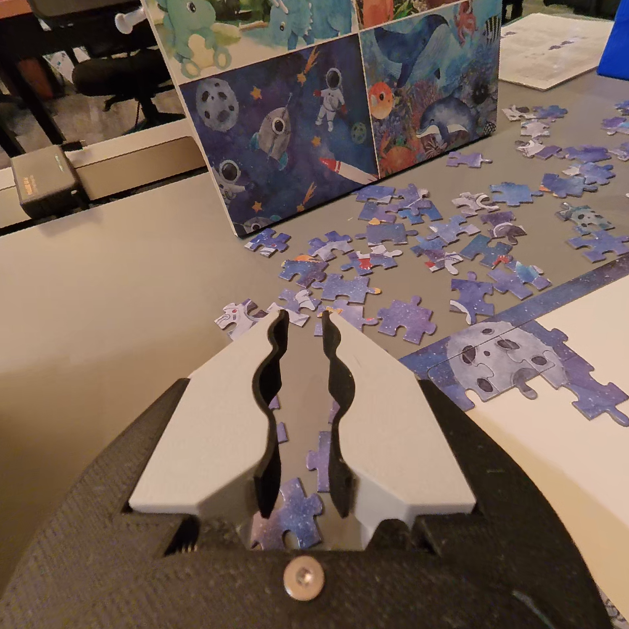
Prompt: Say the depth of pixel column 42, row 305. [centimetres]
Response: Roughly 27.2 centimetres

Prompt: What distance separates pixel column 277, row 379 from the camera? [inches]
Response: Roughly 4.3 inches

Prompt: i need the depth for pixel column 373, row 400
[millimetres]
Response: Roughly 87 millimetres

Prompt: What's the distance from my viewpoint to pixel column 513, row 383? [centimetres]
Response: Roughly 18.8 centimetres

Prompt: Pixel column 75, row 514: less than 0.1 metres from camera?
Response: Yes

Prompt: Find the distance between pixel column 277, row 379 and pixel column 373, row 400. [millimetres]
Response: Roughly 35 millimetres

